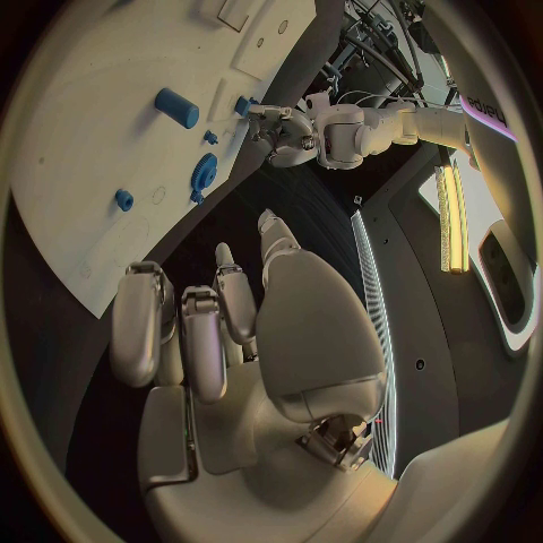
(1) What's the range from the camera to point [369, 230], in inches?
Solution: About 84.5 in
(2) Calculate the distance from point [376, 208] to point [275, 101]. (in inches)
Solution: About 108.6 in
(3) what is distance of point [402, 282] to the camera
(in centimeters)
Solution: About 127.0 cm
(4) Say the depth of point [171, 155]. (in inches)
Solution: About 5.5 in
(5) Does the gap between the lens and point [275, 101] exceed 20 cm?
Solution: Yes
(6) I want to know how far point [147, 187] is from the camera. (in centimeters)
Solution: About 13.2 cm
